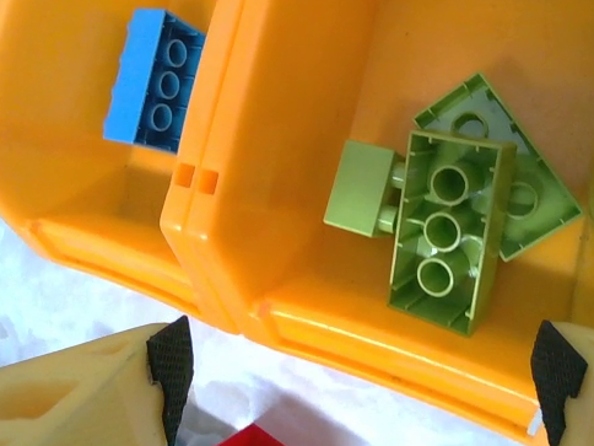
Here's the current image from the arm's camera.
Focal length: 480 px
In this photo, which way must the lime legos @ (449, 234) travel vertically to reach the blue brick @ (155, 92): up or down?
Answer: Up.
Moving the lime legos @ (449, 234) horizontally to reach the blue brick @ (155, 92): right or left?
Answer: Left.
